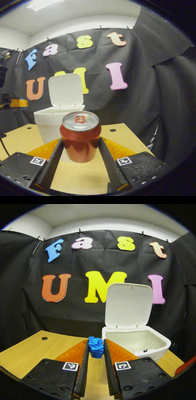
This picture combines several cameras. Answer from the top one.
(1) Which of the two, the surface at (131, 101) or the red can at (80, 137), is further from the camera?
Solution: It's the surface at (131, 101).
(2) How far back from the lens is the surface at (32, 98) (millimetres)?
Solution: Roughly 839 millimetres from the viewpoint.
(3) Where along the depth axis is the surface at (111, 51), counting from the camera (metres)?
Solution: It's 0.813 metres away.
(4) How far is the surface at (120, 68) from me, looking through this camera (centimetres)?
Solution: Approximately 79.1 centimetres.
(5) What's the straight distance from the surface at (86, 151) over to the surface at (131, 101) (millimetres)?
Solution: Around 775 millimetres, point to point.
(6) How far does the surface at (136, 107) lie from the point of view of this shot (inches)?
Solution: The surface at (136, 107) sits about 31.2 inches away.
